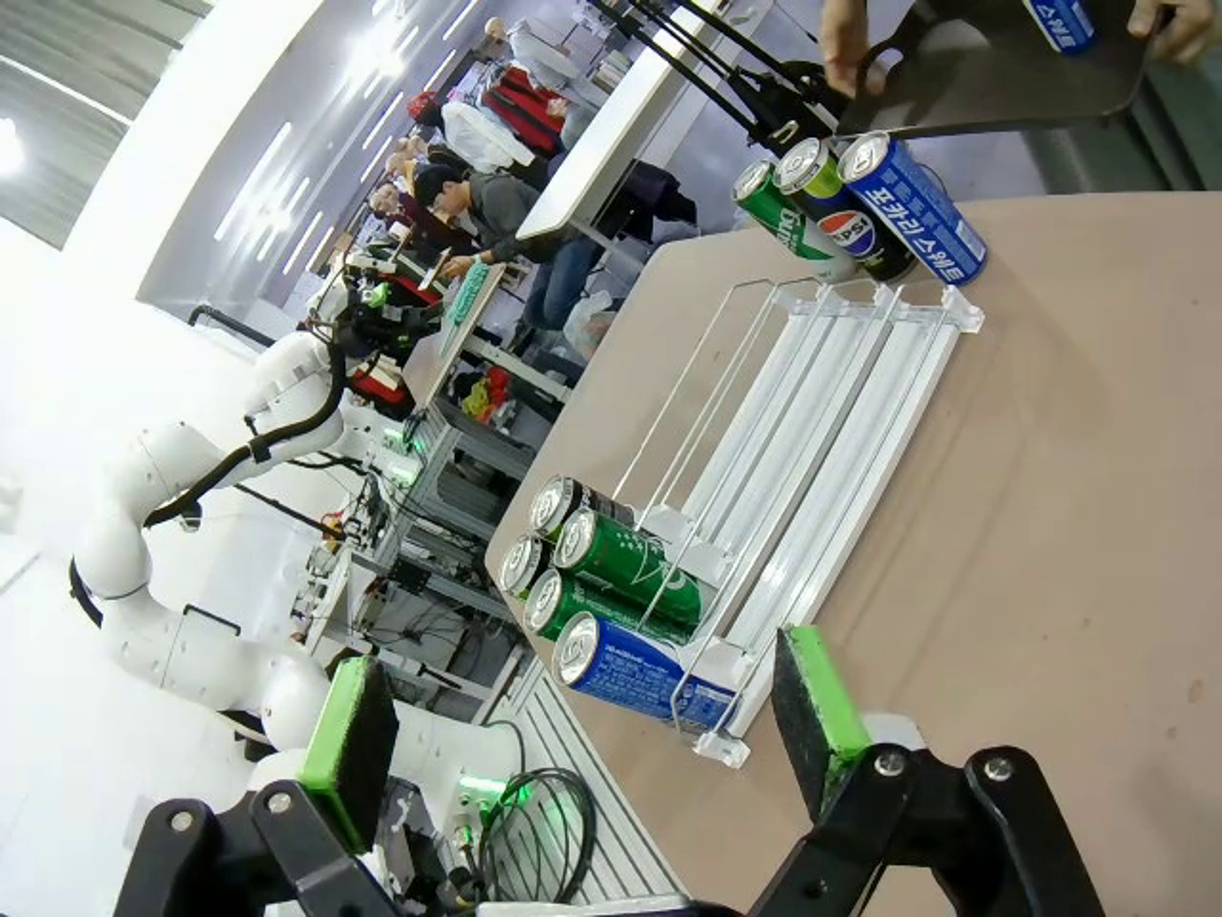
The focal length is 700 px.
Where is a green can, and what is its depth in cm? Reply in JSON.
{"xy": [600, 549], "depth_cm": 50.1}
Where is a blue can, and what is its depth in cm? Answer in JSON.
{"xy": [881, 170], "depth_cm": 42.7}
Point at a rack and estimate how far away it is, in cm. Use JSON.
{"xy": [766, 526], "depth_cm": 55.7}
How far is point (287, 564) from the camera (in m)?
2.901
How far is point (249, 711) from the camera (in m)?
0.832
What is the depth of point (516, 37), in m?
4.305
